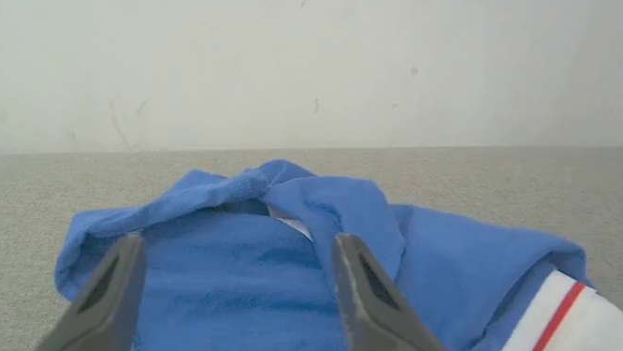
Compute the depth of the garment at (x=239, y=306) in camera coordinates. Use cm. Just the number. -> 24.2
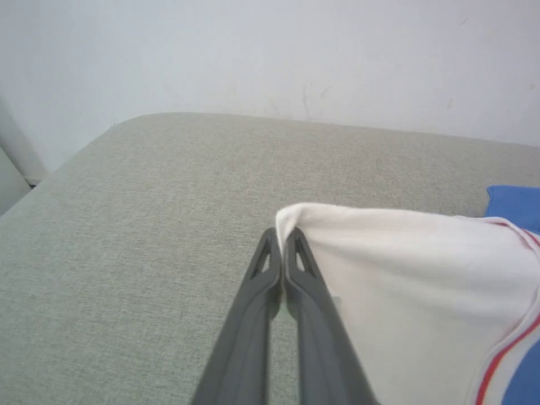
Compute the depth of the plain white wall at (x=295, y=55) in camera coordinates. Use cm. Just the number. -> 48.8
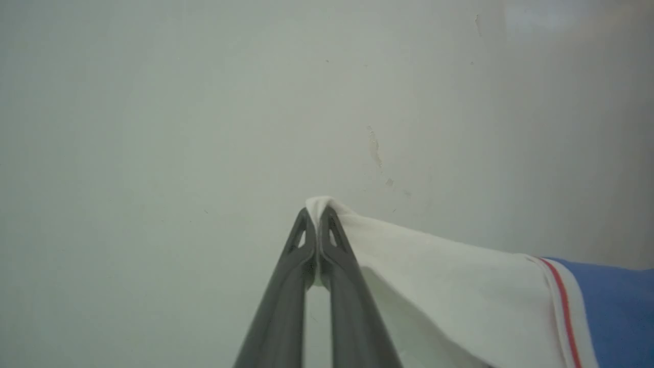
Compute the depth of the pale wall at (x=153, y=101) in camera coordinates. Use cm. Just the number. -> 44.1
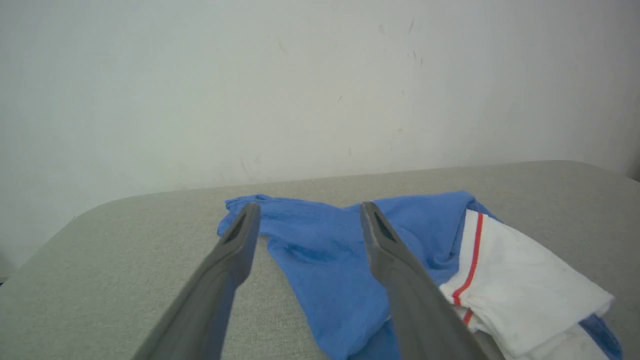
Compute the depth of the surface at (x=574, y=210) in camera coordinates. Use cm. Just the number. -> 35.1
